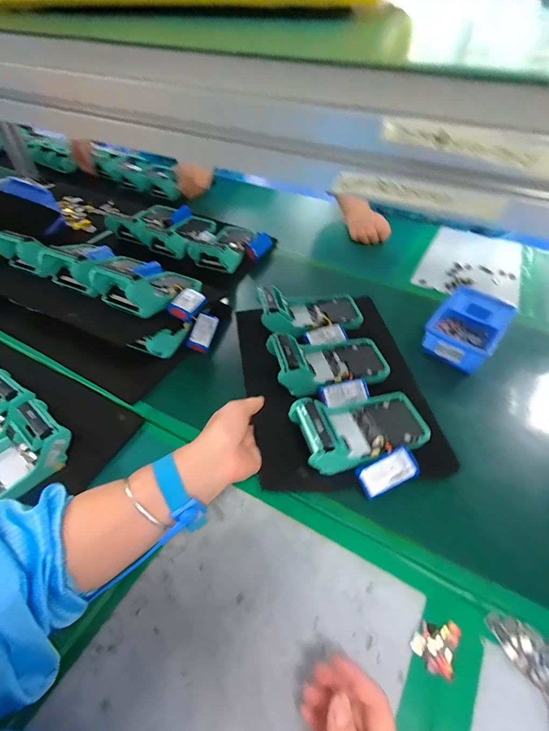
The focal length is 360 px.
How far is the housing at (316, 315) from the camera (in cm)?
60.6
